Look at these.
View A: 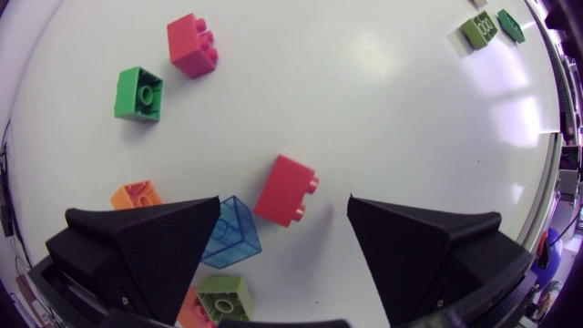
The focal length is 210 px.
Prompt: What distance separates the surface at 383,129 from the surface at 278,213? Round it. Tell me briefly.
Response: Close to 9cm.

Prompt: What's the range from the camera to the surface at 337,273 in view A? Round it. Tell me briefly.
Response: That's 13cm.

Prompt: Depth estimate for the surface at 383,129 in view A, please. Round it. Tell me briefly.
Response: It's 13cm away.

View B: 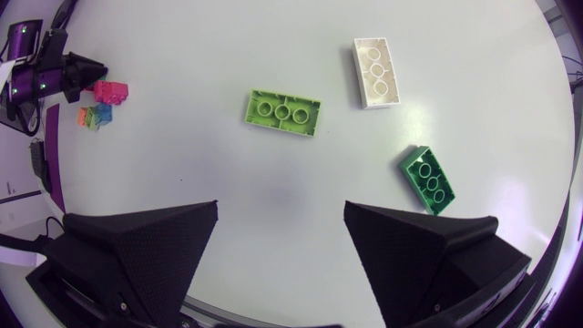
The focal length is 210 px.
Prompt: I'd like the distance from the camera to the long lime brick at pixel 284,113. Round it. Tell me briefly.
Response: About 18cm.

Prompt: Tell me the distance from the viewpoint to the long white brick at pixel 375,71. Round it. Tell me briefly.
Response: It's roughly 16cm from the lens.

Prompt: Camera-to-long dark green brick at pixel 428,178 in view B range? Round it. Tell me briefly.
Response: It's roughly 15cm from the lens.

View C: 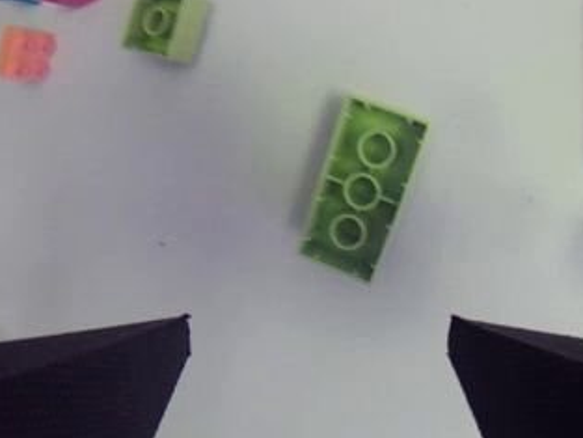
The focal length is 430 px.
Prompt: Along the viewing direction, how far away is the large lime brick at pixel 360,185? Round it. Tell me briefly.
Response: The large lime brick at pixel 360,185 sits about 16cm away.

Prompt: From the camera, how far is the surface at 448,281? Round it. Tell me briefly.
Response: The surface at 448,281 sits about 16cm away.

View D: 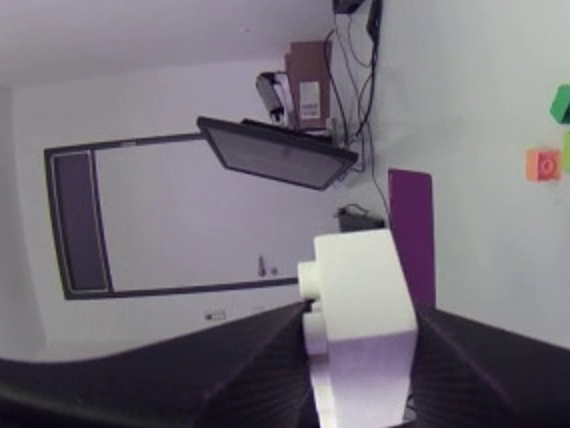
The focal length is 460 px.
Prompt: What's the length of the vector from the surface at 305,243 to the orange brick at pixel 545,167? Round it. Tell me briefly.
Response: ~266cm

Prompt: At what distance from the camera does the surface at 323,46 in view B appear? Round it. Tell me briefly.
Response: Its depth is about 18cm.

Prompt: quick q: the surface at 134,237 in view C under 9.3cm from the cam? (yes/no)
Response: No.

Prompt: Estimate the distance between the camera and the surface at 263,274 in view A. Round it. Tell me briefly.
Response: The surface at 263,274 in view A sits about 13cm away.

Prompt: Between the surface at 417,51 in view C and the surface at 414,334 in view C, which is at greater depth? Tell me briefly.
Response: Looks like the surface at 414,334 in view C.

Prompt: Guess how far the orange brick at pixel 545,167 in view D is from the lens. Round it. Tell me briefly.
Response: The depth is 39cm.

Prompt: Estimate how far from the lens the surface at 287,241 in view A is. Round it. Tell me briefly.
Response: About 13cm from the camera.

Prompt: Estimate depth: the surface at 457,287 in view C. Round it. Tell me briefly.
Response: Around 16cm.

